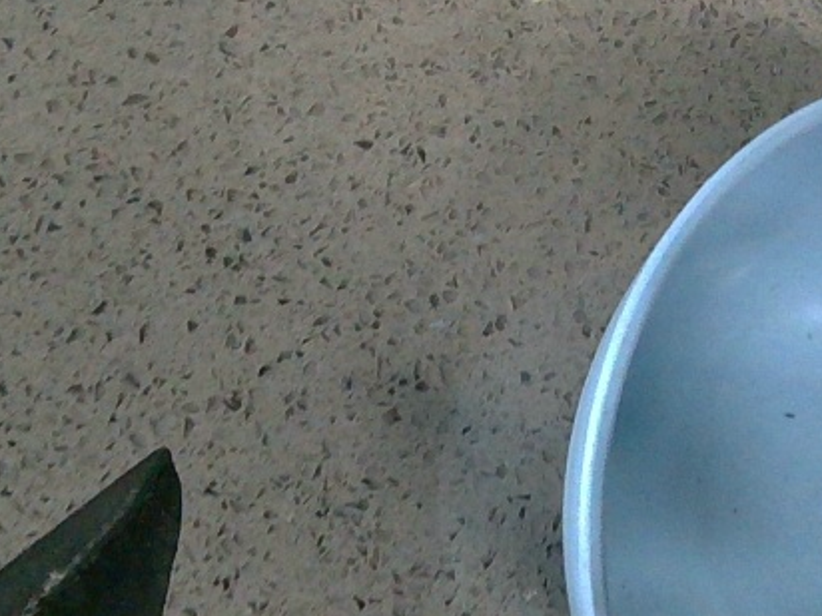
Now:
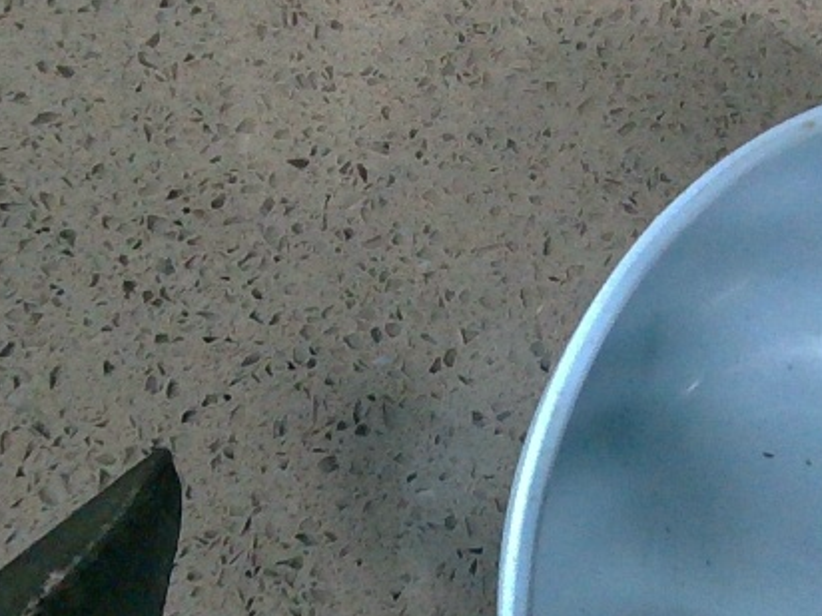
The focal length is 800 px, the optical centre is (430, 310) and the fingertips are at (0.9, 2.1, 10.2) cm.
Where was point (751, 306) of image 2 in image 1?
[774, 277]
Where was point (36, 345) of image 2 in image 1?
[127, 304]
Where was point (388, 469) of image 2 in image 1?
[445, 422]
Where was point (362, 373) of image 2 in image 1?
[421, 335]
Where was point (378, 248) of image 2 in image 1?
[435, 222]
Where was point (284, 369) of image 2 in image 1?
[351, 330]
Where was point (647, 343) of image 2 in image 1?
[681, 311]
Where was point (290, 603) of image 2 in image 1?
[356, 540]
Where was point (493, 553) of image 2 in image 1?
[541, 500]
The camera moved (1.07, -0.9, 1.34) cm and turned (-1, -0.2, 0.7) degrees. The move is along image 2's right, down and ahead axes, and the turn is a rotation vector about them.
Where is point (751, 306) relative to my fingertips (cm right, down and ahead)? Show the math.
In image 1: (774, 277)
Lens distortion: small
Corrected for the turn = (774, 277) rotated by (1, 0.2, -0.7) degrees = (777, 259)
Shift in y = 259 − 306 = -47 px
Pixels from centre = 259 − 310 = -51 px
Depth = (focal length × move down − pixels from centre × move ahead) ÷ shift = (800 × (-0.9) − (-51) × 1.34) ÷ (-47) = (-720 − (-68.34)) ÷ (-47) = -651.66 ÷ (-47) = 13.9 cm
Right of the camera = (x − centre x) × depth ÷ focal length = (751 − 430) × 13.9 ÷ 800 = 5.6 cm
Down from the camera = (y − centre y) × depth ÷ focal length = (306 − 310) × 13.9 ÷ 800 = -0.1 cm
From the fingertips = (right, down, depth) − fingertips = (5.6, -0.1, 13.9) − (0.9, 2.1, 10.2) = (4.7, -2.2, 3.7) cm
Between the fingers? no
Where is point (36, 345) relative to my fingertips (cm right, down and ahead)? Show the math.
In image 1: (127, 304)
Lens distortion: small
Corrected for the turn = (127, 304) rotated by (1, 0.2, -0.7) degrees = (130, 294)
Shift in x = 130 − 36 = 94 px
Pixels from centre = 130 − 430 = -300 px
Depth = (focal length × move right − pixels from centre × move ahead) ÷ shift = (800 × 1.07 − (-300) × 1.34) ÷ 94 = (856 − (-402)) ÷ 94 = 1258 ÷ 94 = 13.4 cm
Right of the camera = (x − centre x) × depth ÷ focal length = (36 − 430) × 13.4 ÷ 800 = -6.6 cm
Down from the camera = (y − centre y) × depth ÷ focal length = (345 − 310) × 13.4 ÷ 800 = 0.6 cm
From the fingertips = (right, down, depth) − fingertips = (-6.6, 0.6, 13.4) − (0.9, 2.1, 10.2) = (-7.5, -1.5, 3.2) cm
Between the fingers? no
